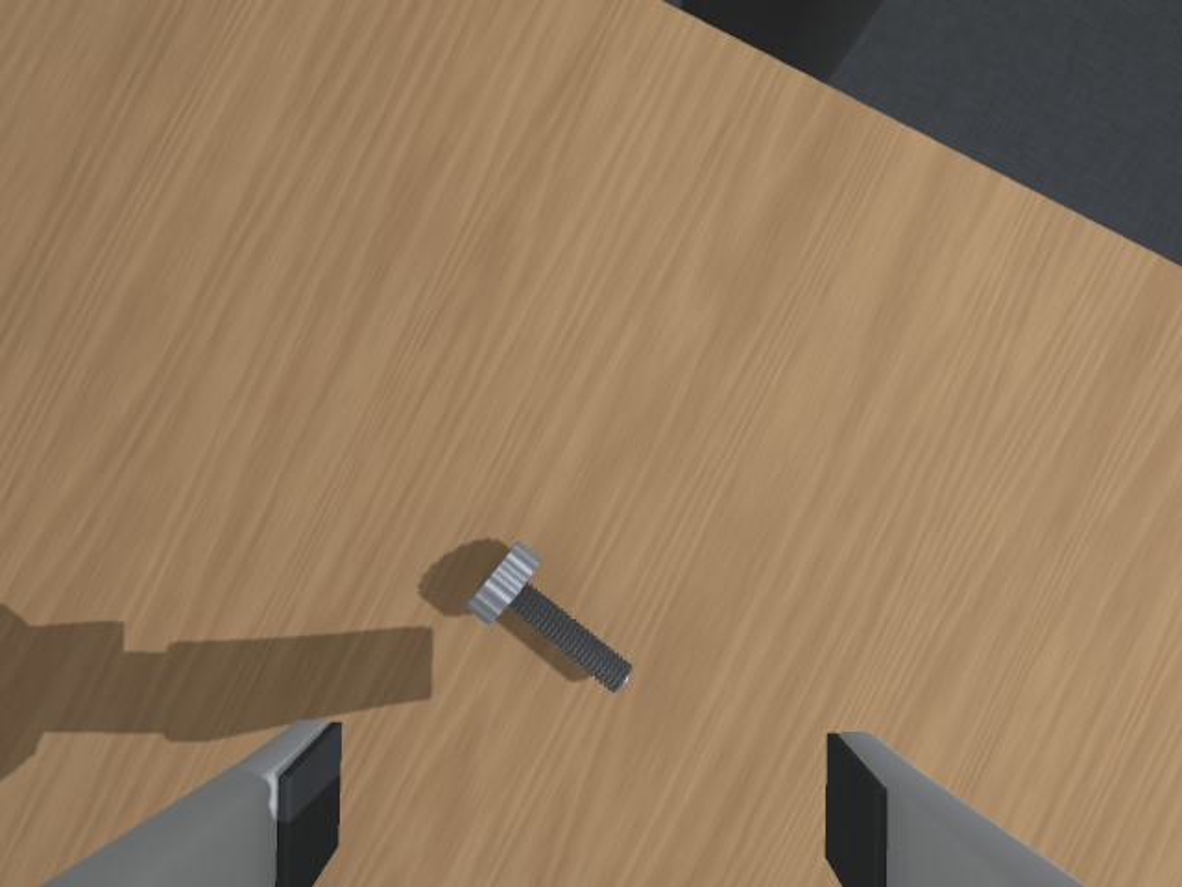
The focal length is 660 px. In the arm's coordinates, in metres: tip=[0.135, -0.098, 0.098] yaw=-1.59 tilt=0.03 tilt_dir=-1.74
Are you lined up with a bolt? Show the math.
Bolt: at (545, 618)
Spot straight below the gripper: (578, 638)
Error right in the picture ≈ -0.012 m
Error up in the picture ≈ 0.008 m
Picture right, in the arm's axes = (cos(yaw), sin(yaw)) = (cos(-1.59), sin(-1.59)) = (-0.019, -1.000)
Picture up, in the arm's axes = (-sin(yaw), cos(yaw)) = (1.000, -0.019)
Move = error right × picture right + error up × picture up = -0.012 × (-0.019, -1.000) + 0.008 × (1.000, -0.019) = (0.008, 0.012) m
Goal = tip + move = (0.135, -0.098) + (0.008, 0.012) = (0.143, -0.086) m
Distance to move = √(0.008² + 0.012²) = 0.014 m
Lined up (within 0.02 m)? 0.014 < 0.02, so yes
